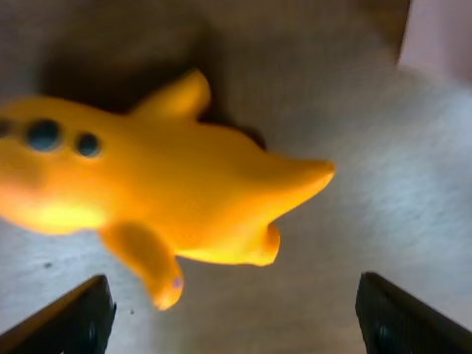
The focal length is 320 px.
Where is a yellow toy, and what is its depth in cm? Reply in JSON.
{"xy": [146, 176], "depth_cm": 13.1}
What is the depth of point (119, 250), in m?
0.131
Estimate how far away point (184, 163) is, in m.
0.135
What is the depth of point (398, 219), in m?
0.216
